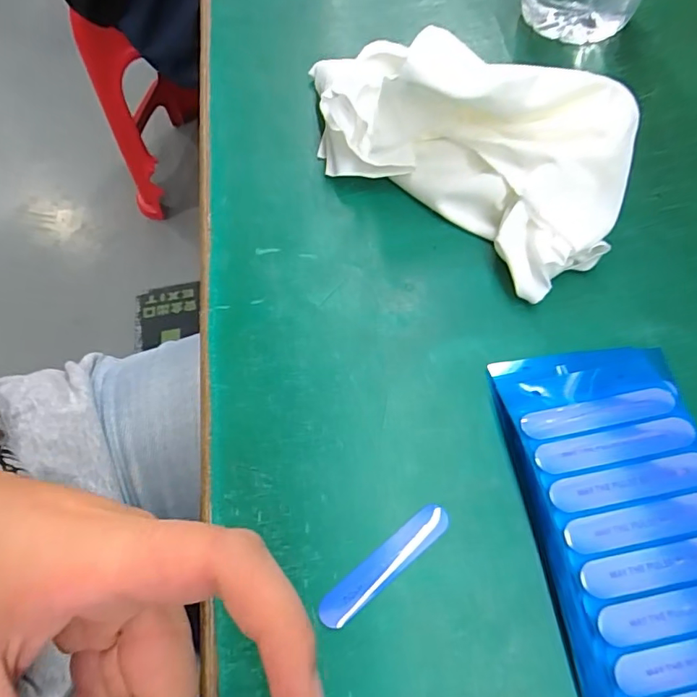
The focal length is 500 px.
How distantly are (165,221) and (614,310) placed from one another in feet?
3.995

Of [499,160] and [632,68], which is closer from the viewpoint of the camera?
[499,160]

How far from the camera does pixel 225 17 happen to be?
0.304 meters

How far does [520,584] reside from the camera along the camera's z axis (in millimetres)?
158

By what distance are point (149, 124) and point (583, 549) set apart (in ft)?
5.010

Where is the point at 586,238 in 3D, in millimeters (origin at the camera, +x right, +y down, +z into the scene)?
(92, -42, 194)

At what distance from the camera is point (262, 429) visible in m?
0.183

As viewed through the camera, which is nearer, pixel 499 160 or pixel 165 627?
pixel 165 627

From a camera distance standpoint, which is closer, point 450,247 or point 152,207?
point 450,247

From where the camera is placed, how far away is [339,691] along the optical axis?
14.7cm

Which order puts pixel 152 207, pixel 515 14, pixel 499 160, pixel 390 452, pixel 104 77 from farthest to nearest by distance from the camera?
pixel 152 207 > pixel 104 77 > pixel 515 14 > pixel 499 160 > pixel 390 452

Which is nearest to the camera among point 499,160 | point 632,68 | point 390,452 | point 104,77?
point 390,452

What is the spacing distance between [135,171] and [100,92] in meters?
0.181

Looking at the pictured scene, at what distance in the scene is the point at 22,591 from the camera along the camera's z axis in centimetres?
12.1

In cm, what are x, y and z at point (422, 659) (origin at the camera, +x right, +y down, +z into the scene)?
(2.2, 9.3, 14.9)

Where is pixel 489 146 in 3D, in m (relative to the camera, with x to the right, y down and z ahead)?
(0.057, -0.083, 0.205)

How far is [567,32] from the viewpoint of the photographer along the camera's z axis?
10.94 inches

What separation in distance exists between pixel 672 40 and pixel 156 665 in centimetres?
37.2

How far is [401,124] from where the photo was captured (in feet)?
0.687

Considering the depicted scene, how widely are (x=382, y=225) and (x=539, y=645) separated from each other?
168 millimetres

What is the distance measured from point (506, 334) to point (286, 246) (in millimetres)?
101

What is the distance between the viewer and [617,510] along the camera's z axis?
0.150 metres

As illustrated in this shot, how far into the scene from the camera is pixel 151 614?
0.143m
